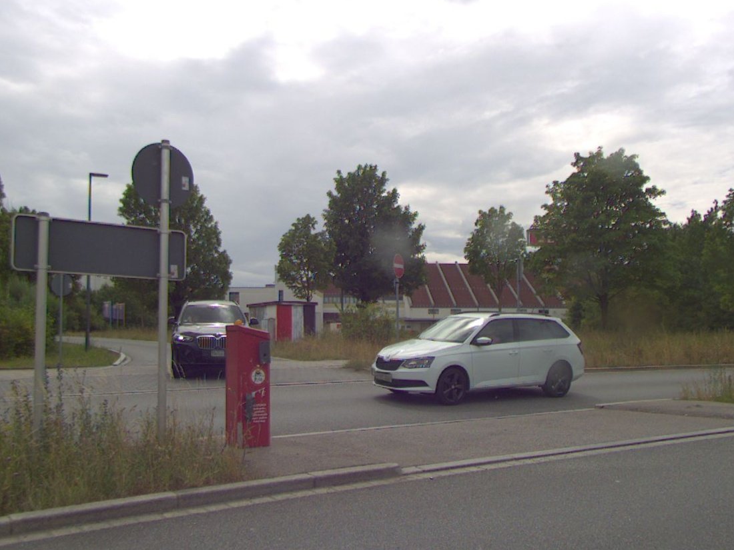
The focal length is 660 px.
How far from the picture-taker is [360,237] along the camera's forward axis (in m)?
45.4

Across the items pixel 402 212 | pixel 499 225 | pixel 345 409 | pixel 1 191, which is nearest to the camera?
pixel 345 409

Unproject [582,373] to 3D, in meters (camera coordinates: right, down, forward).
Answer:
(4.06, 1.81, 12.63)

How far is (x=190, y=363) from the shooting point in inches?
521

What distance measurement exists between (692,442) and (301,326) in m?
20.0

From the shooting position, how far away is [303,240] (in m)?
39.8

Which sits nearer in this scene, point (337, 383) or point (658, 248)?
point (337, 383)

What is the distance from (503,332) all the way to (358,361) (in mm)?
5623

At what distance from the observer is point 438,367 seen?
11071mm

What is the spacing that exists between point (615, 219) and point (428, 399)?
107ft

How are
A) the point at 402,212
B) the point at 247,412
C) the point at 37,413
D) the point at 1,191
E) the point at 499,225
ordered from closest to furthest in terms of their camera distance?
the point at 37,413
the point at 247,412
the point at 1,191
the point at 499,225
the point at 402,212

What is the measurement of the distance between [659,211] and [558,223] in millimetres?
6449

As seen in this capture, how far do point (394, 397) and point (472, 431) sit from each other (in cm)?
333

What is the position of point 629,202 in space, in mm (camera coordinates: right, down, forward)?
(15603, -4133, 40510)

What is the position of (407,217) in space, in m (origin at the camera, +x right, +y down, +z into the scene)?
(2.79, -3.94, 47.13)

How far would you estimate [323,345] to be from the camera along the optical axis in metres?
21.6

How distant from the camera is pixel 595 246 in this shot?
1673 inches

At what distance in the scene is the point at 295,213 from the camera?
135ft

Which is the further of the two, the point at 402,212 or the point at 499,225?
the point at 402,212

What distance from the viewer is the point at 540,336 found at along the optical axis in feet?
39.7

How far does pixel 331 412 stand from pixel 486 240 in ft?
95.7

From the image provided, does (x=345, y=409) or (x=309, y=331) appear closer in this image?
(x=345, y=409)

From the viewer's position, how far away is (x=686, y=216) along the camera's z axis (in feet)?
186
